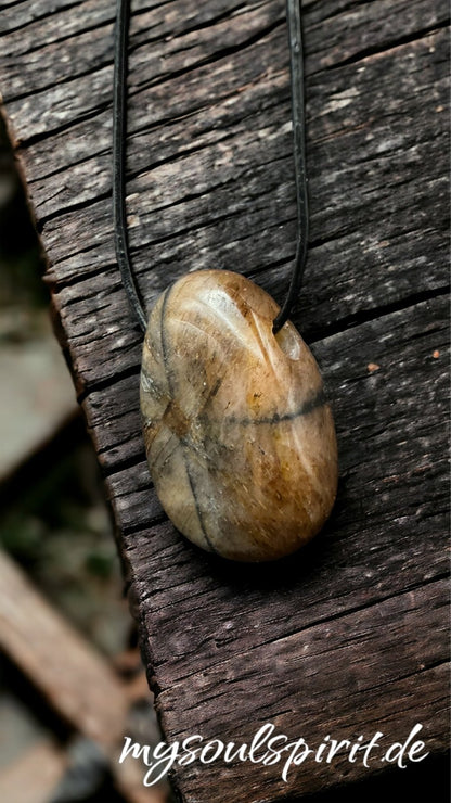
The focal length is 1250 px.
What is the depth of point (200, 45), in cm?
16.7
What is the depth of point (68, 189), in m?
0.165
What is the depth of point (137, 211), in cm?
16.3
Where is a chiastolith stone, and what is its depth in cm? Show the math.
Position in the image: (234, 420)
Opposite edges: (197, 272), (271, 559)
Size in the image = √((271 − 197)² + (559 − 272)²) = 296 px
Physical size ≈ 3.5 cm
Distance = focal length × physical size ÷ size in the image = 1250 × 3.5 ÷ 296 = 14.8 cm
